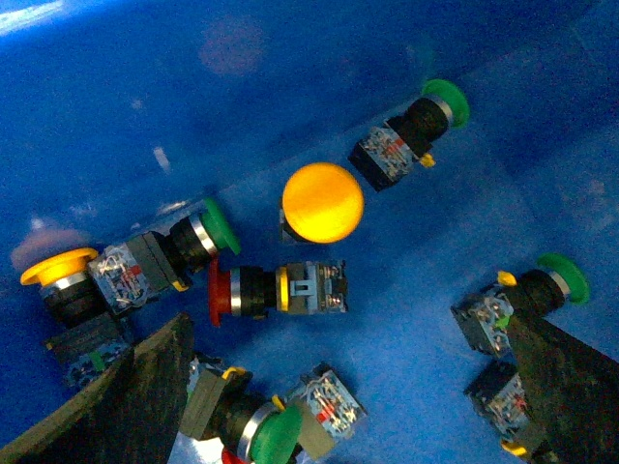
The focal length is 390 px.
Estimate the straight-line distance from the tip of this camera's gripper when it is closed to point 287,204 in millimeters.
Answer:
89

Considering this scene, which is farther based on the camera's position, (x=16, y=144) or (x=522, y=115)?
(x=522, y=115)

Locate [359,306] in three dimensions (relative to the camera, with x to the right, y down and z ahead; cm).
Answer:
(3.3, 4.5, 25.2)

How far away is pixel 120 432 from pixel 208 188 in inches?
6.71

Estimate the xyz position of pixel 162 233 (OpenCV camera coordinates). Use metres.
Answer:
(-0.090, -0.003, 0.236)

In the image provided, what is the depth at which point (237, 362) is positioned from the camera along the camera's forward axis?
234mm

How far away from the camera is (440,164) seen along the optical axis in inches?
10.94

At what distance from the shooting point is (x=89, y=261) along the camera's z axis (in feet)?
0.68

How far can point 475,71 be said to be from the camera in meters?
0.29

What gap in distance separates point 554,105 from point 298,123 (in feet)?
0.73

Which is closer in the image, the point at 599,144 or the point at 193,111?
the point at 193,111

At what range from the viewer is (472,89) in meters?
0.29

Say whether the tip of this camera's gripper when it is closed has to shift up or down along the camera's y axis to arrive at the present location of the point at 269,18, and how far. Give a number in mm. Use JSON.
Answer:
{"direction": "up", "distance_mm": 85}

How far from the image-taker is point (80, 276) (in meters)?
0.20

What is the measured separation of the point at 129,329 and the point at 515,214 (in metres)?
0.27

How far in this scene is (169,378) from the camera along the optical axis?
0.287ft

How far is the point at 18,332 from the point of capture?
0.19 metres

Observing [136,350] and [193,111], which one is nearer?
[136,350]

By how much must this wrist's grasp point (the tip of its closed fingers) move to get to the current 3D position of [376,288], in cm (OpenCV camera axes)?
(3.6, 1.2, 15.5)

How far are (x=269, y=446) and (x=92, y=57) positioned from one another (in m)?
0.17

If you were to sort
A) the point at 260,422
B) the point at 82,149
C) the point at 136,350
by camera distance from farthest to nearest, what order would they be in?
1. the point at 260,422
2. the point at 82,149
3. the point at 136,350

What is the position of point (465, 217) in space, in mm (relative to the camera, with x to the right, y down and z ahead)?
(112, -15, 275)

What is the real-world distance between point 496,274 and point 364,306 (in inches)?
4.02

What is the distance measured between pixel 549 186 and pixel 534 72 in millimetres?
92

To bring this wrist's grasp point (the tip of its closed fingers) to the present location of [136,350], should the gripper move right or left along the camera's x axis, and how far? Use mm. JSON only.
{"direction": "left", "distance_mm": 47}

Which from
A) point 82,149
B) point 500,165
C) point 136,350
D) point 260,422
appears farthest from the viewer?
point 500,165

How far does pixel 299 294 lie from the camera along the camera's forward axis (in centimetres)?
21.3
